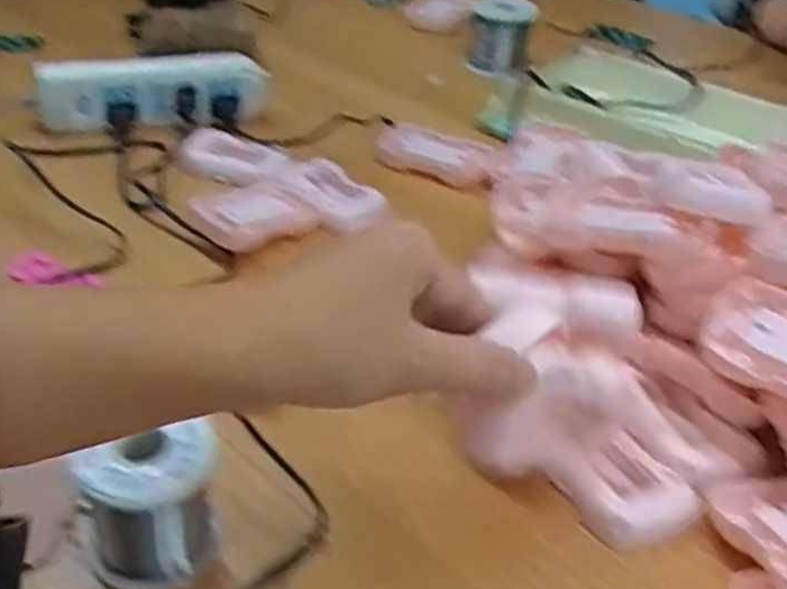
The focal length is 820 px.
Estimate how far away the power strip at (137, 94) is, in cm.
71.9
